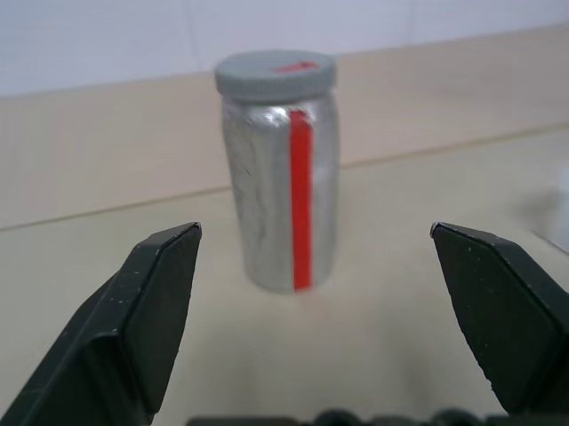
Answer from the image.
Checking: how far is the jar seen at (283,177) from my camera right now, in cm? 14.2 cm
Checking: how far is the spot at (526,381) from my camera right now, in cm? 6.5 cm
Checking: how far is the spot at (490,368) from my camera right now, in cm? 7.5 cm
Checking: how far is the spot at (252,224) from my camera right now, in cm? 16.1 cm
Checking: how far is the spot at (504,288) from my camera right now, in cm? 7.1 cm
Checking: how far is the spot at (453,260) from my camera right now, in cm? 9.1 cm
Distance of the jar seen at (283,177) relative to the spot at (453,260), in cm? 7.3 cm
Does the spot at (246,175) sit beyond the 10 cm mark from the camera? yes
